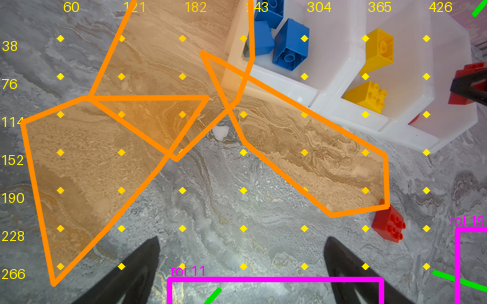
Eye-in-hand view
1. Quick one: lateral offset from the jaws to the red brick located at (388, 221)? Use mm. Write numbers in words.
right two hundred fifteen millimetres
